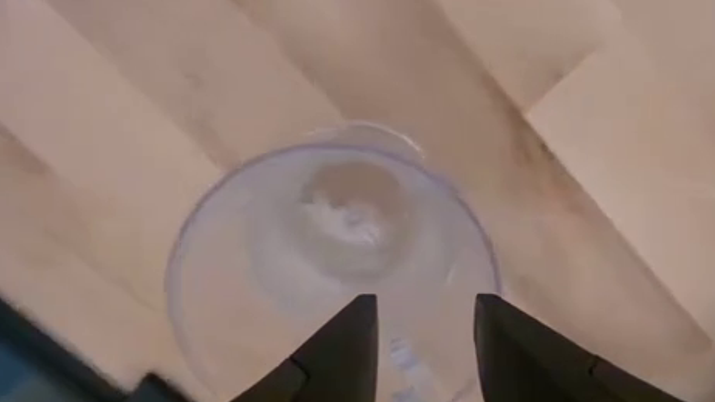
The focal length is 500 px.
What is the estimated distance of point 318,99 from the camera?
0.184m

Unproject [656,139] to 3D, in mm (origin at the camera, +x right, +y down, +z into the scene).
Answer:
(111, -23, 180)

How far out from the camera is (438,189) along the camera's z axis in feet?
0.618

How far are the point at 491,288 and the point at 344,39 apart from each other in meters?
0.110

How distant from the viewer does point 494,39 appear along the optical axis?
6.88 inches

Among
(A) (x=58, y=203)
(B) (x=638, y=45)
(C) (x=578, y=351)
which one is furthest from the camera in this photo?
(A) (x=58, y=203)

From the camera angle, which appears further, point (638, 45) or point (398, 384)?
point (398, 384)

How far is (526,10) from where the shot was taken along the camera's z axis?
0.172 meters

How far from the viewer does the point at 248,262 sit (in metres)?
0.201

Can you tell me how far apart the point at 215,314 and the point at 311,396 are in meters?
0.156

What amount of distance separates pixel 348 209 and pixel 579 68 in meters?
0.097

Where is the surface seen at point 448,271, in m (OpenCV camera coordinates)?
(0.036, 0.028, 0.196)

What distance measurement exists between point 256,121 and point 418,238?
7.4 centimetres

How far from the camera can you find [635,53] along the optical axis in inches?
6.80

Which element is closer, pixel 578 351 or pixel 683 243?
pixel 578 351

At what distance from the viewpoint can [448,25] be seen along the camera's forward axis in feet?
0.574

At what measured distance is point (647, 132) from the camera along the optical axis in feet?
0.587
